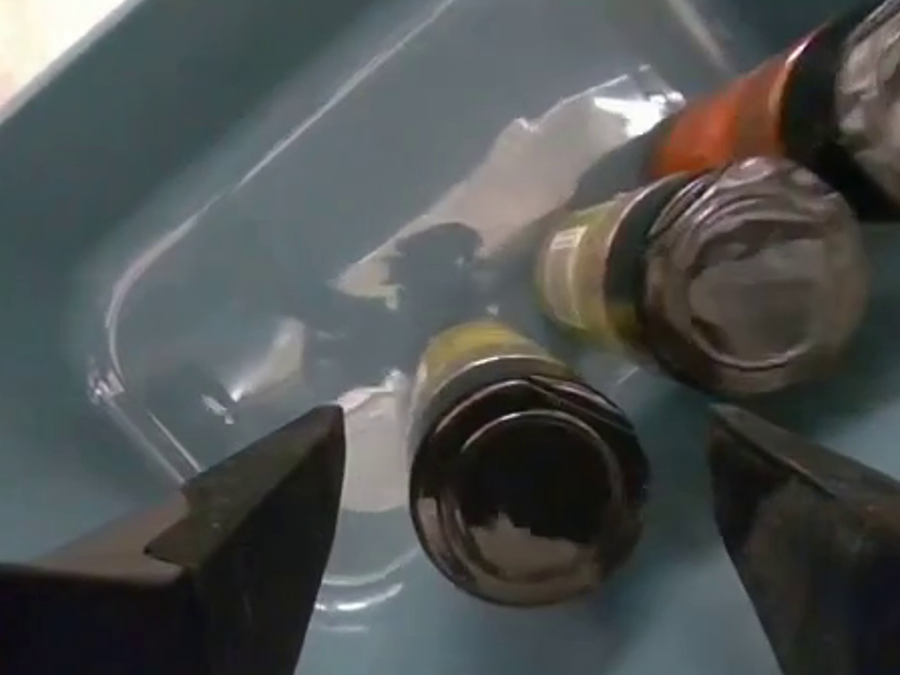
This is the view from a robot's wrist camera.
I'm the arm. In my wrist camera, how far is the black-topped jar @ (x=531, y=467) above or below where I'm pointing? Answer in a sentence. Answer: Aligning the fingers with the black-topped jar @ (x=531, y=467), as seen in the wrist camera, takes a vertical move of 0.5 cm down.
